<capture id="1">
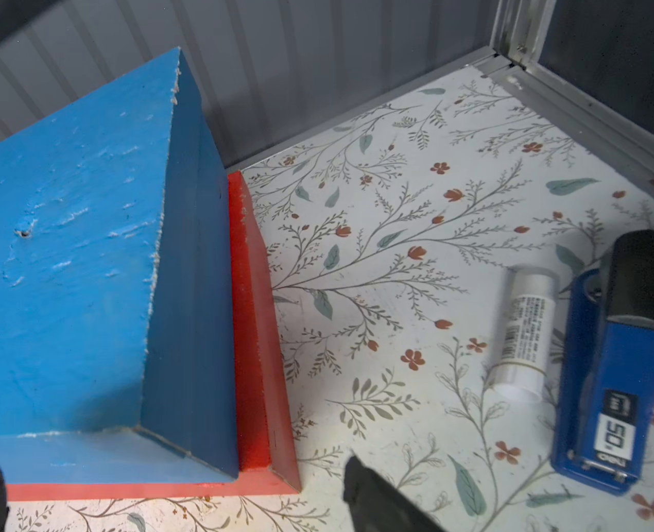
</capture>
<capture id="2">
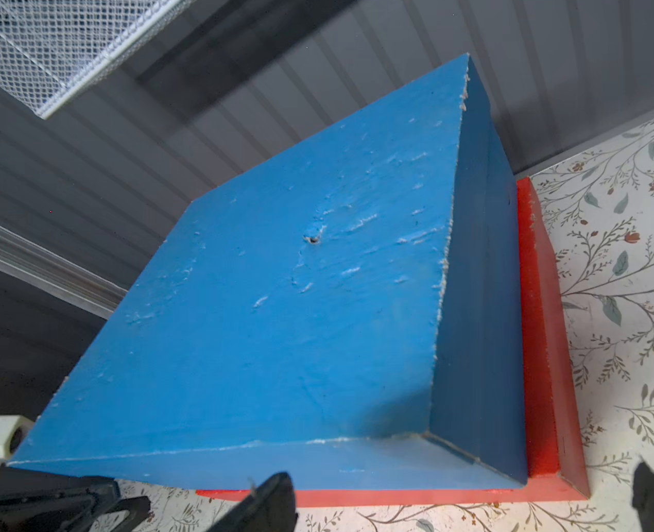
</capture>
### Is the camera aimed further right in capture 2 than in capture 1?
No

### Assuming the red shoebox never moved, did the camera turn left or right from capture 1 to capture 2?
Left

